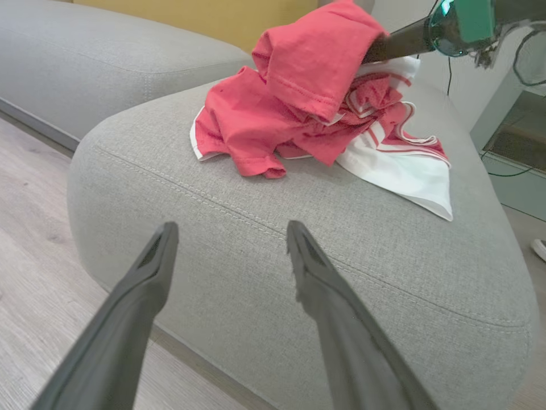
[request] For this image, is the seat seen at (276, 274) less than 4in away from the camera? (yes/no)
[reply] No.
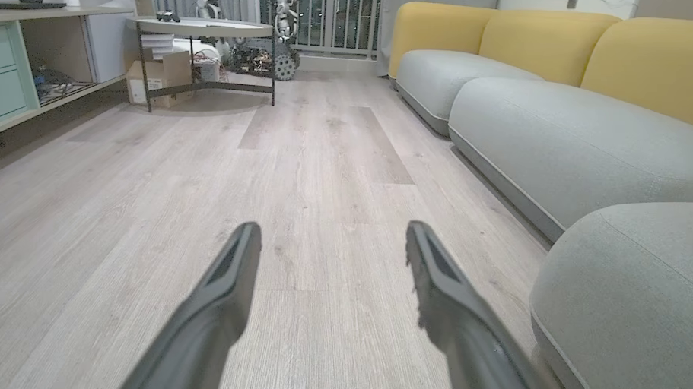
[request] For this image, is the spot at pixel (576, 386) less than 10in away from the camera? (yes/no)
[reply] No.
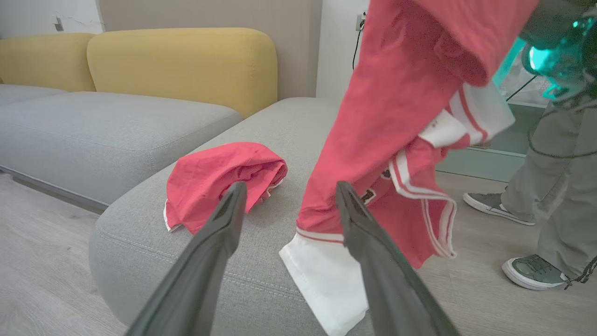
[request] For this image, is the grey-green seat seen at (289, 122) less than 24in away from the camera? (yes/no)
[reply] No.
